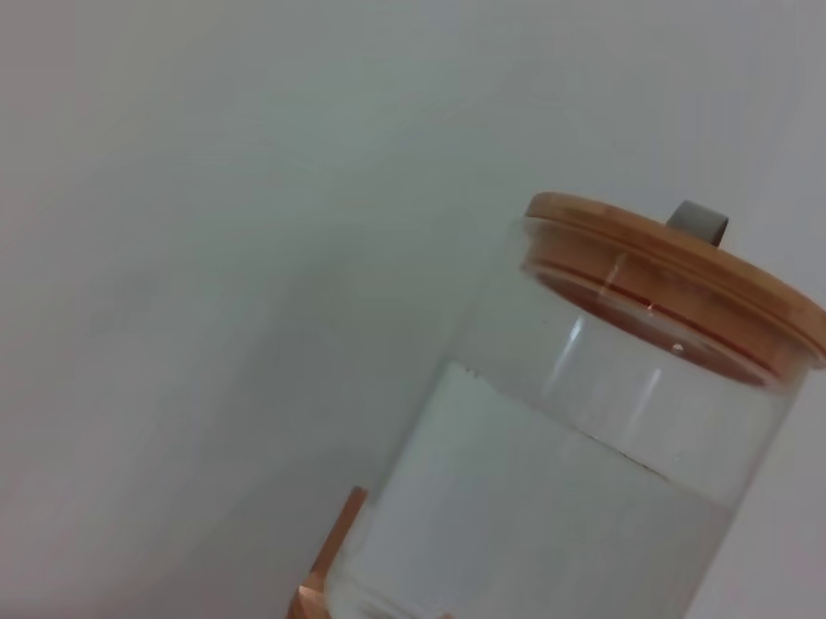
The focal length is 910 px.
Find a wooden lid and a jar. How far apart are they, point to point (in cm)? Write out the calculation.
Wooden lid: at (643, 275), depth ≈ 35.8 cm
Jar: at (621, 372), depth ≈ 36.6 cm
Gap in the image plane ≈ 4.0 cm
Depth gap = 36.6 - 35.8 = 0.8 cm
Total distance = √(gap in the image plane² + depth gap²) = √(4.0² + 0.8²) = 4.1 cm
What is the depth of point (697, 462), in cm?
36.7
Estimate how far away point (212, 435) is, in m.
0.510
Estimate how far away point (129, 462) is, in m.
0.501
